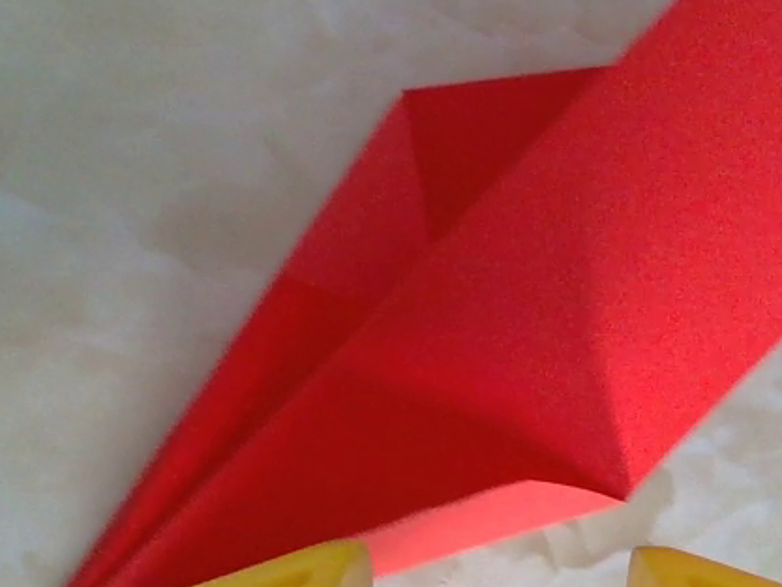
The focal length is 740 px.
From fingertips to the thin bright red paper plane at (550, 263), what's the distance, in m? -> 0.09 meters.
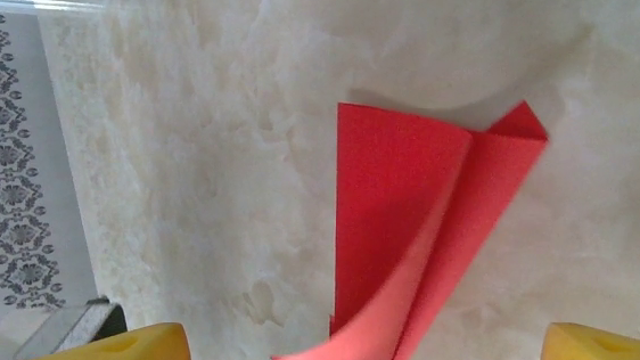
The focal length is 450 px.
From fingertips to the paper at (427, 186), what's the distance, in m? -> 0.07 meters.
